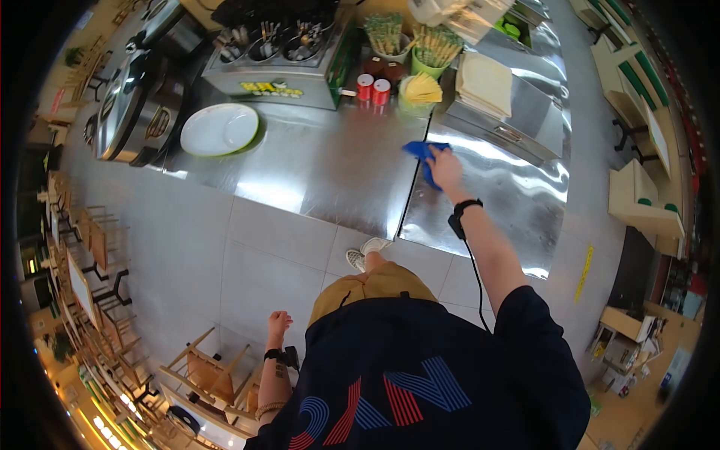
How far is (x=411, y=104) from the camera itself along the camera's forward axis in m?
0.602

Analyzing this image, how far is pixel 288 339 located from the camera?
64.99 inches

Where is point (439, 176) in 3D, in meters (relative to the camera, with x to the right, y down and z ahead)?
(0.199, -0.132, 0.579)

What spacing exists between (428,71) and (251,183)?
659 millimetres

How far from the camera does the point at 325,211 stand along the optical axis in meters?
0.677

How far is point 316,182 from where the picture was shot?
671mm

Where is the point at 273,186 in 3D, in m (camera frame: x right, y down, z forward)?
(-0.288, -0.126, 0.678)

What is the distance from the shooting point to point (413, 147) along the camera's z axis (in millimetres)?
664

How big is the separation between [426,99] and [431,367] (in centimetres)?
65.6

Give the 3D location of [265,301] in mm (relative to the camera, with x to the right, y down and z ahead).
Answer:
(-761, 574, 1577)

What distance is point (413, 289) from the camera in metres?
0.608

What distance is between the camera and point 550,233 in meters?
0.668

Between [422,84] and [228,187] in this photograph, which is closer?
[422,84]

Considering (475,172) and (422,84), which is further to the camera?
(475,172)

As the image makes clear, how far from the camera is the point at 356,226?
68.8cm

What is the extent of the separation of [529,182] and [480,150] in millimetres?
651

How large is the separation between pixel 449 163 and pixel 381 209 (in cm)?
23.9

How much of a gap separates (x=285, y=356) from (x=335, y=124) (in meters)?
0.711

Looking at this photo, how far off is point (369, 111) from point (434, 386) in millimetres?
742

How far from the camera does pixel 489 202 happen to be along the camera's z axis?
676mm
